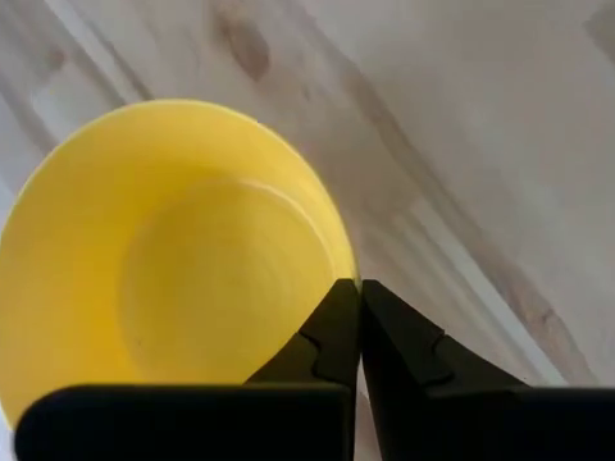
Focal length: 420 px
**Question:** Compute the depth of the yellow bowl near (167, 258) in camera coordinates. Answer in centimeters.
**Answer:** The camera is 16.0 centimetres from the yellow bowl near (167, 258).

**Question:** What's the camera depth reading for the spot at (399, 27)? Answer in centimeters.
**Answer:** Around 18.5 centimetres.

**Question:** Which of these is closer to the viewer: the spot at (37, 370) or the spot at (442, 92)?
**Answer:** The spot at (37, 370) is closer.

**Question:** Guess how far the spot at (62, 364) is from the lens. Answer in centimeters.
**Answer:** 14.2 centimetres, roughly.

